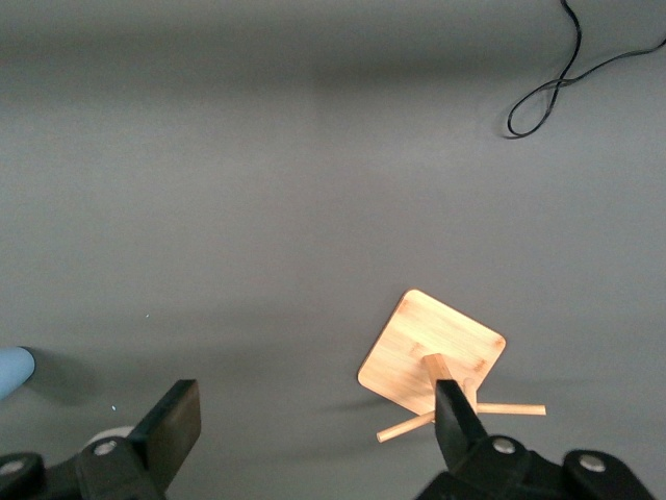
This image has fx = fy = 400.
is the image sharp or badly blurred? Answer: fairly sharp, slightly dim
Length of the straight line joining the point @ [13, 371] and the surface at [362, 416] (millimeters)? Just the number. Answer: 509
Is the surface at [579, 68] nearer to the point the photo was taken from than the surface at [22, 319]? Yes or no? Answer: Yes
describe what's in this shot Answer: A wooden piece with a flat square base and several pegs sits on a plain grey surface near black gripper fingers, with a black cable at top right and a light blue object at the left edge.
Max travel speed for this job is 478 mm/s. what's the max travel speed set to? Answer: 478 mm/s
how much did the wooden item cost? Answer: can't tell from the photo
